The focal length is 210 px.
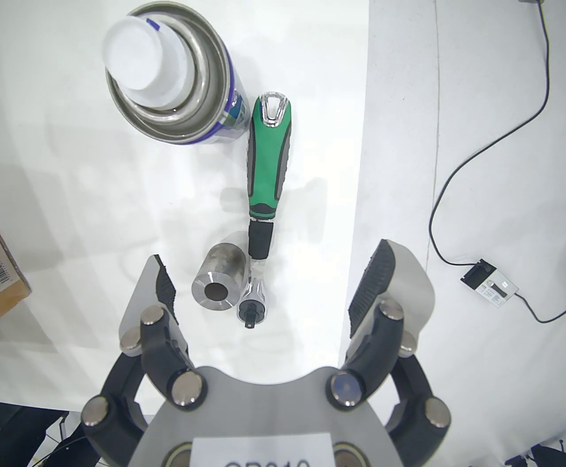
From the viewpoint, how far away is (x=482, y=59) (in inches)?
22.82

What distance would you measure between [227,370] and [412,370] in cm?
27.3

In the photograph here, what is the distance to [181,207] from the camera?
0.19 meters

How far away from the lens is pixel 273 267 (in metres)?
0.22

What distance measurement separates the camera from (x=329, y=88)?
0.15 m

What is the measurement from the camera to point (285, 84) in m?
0.15

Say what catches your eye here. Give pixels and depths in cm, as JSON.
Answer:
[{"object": "upright silver spray can", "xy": [172, 74], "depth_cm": 6.3}, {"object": "short steel socket", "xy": [220, 281], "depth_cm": 16.3}, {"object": "green-and-grey grip", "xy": [265, 177], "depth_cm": 15.9}]

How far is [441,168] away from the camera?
714 millimetres

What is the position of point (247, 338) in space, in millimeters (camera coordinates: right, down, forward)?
(-30, 127, 261)

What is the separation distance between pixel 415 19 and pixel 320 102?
76.3 centimetres

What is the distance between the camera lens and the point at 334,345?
0.871ft

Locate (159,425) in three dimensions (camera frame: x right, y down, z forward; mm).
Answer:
(-28, 49, 53)

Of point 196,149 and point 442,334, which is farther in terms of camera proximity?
point 442,334

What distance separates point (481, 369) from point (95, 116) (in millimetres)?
1950

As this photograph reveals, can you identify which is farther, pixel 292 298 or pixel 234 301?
pixel 292 298

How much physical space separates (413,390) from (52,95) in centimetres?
28.1

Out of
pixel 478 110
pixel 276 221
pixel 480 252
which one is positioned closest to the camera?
pixel 276 221

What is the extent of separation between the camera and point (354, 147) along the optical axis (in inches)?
6.76
